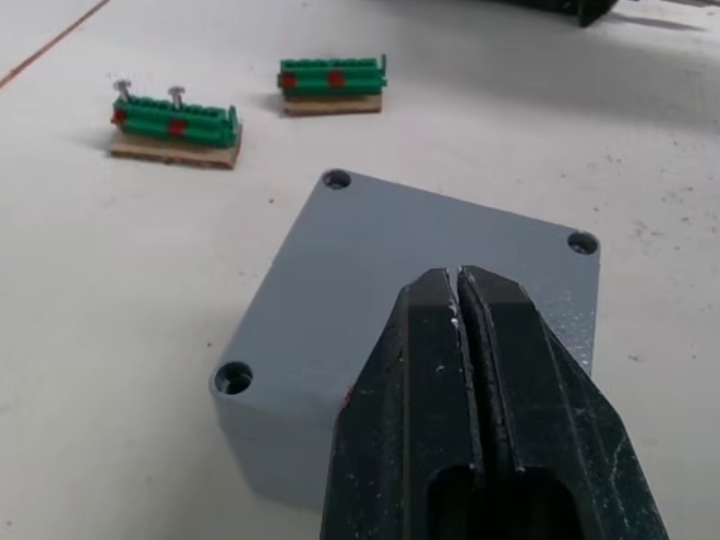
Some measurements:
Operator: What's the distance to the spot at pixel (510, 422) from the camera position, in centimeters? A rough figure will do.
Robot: Somewhere near 6 cm.
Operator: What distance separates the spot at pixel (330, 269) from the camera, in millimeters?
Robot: 138 mm, roughly.
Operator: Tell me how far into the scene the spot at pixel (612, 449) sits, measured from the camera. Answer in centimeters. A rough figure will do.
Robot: Depth: 6 cm.
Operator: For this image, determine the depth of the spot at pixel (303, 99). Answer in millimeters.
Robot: About 269 mm from the camera.
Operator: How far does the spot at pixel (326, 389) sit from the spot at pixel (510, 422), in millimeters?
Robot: Approximately 64 mm.
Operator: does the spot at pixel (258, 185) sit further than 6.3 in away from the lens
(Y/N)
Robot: Y.
